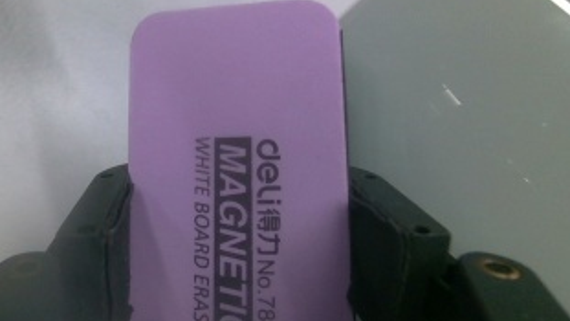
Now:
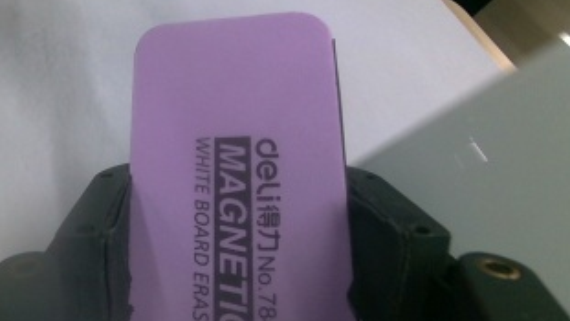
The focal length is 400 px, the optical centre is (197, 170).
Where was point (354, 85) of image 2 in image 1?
hidden
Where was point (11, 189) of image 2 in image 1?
out of view
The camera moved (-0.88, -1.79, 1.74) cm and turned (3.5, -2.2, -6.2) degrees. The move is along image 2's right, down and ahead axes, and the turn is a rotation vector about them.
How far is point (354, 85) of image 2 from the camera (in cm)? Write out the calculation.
In image 1: hidden, so can't triangulate
Depth by eye ≈ 24.6 cm
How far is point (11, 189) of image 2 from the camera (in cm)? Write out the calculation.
In image 1: out of view, so can't triangulate
Depth by eye ≈ 13.7 cm
